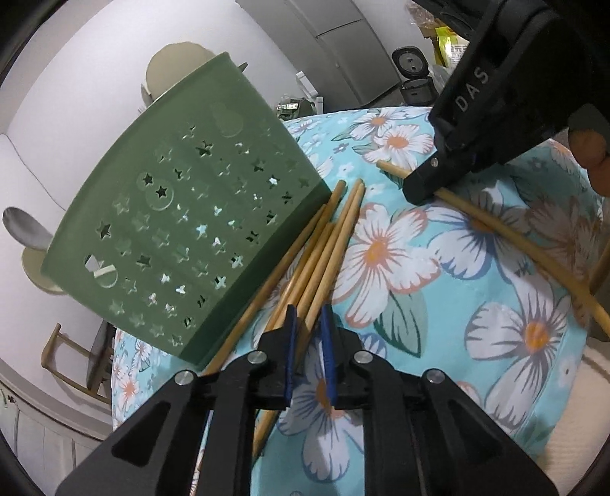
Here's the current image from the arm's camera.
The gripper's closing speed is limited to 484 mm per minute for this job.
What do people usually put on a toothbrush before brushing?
Toothpaste
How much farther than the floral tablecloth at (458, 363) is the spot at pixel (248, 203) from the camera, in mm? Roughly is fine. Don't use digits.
seventy-two millimetres
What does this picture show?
Black gripper jaws are near several thin wooden sticks and a green container with star-shaped holes, all on a blue flowered cloth.
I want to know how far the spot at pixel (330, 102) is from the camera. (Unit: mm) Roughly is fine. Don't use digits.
one thousand seven hundred eighty-seven millimetres
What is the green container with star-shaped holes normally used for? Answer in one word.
Storage
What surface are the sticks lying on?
A blue floral cloth
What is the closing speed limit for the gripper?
The closing speed limit is 484 mm per minute.
